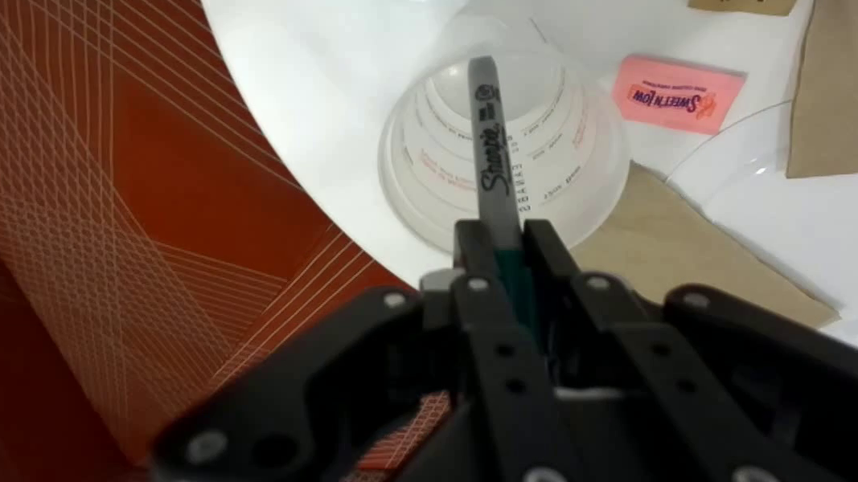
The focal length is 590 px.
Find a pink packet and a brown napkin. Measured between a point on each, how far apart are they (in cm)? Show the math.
Pink packet: at (674, 95), depth ≈ 31.1 cm
Brown napkin: at (849, 101), depth ≈ 29.5 cm
Offset across the image ≈ 8.0 cm
Depth offset = 31.1 − 29.5 = 1.6 cm
Total distance = √(offset across the image² + depth offset²) = √(8.0² + 1.6²) = 8.2 cm
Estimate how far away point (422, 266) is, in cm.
39.1
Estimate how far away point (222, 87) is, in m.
0.627
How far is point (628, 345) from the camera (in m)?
0.098
